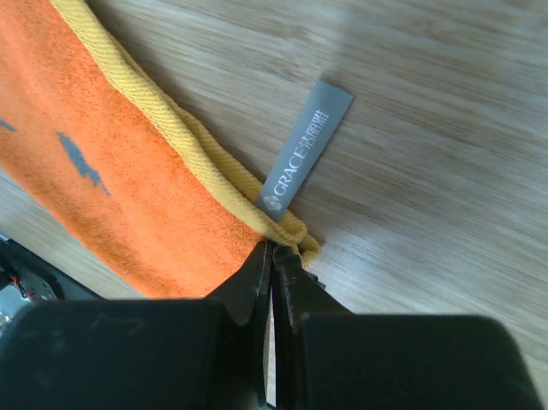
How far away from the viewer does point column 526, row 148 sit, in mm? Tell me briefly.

The range from the camera to point column 526, row 148 is 86 millimetres.

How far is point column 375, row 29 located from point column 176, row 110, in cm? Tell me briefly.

The 3D distance between point column 375, row 29 and point column 176, row 110 comes to 7.7 centimetres.

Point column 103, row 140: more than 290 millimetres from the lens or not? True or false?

false

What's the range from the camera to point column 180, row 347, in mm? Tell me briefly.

Seen from the camera, point column 180, row 347 lies at a depth of 31 millimetres.

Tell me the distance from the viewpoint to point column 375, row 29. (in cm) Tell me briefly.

Point column 375, row 29 lies at roughly 8.7 centimetres from the camera.

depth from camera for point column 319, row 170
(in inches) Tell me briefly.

Point column 319, row 170 appears at a camera distance of 4.8 inches.

